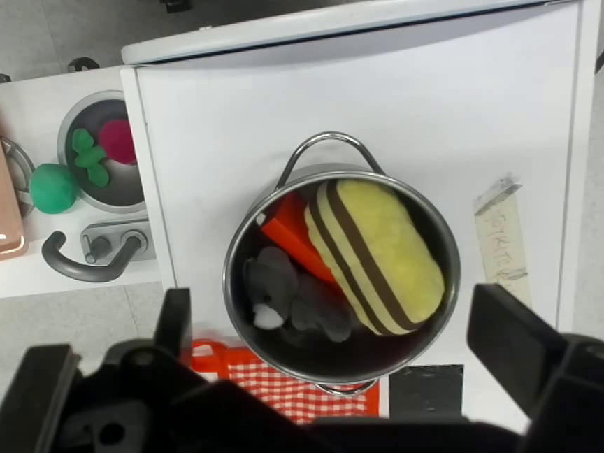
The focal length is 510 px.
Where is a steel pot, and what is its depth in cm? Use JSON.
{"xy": [323, 362], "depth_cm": 29.3}
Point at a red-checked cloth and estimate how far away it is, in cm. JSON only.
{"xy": [292, 396], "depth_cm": 34.8}
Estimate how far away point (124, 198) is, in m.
0.71
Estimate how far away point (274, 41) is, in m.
0.27
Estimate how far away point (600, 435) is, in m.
0.08
